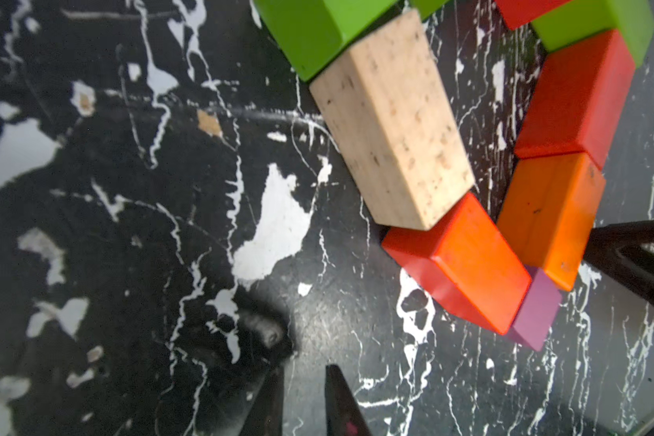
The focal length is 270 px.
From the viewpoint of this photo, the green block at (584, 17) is 0.132 m away.
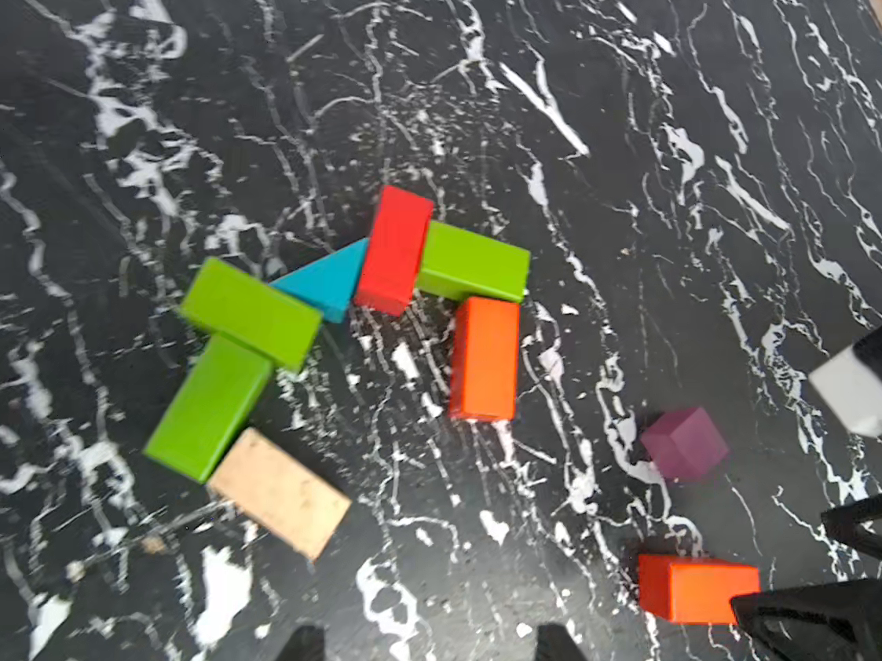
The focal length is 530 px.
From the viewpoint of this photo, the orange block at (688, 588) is 0.281 m away.
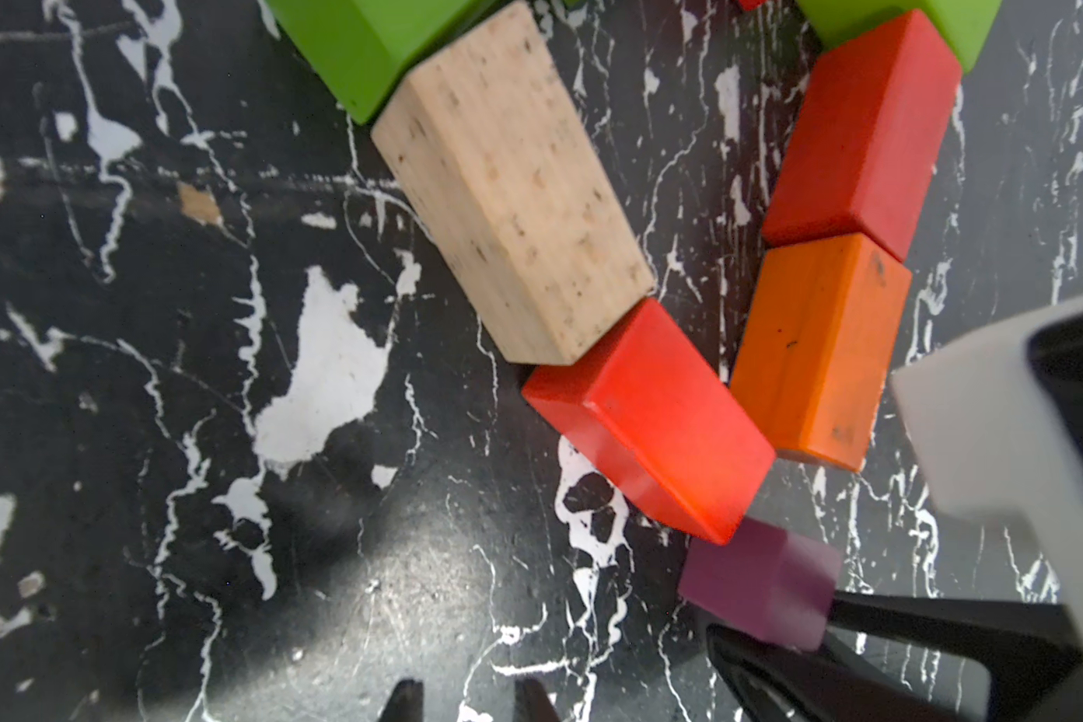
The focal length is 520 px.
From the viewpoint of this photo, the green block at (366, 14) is 0.085 m away.
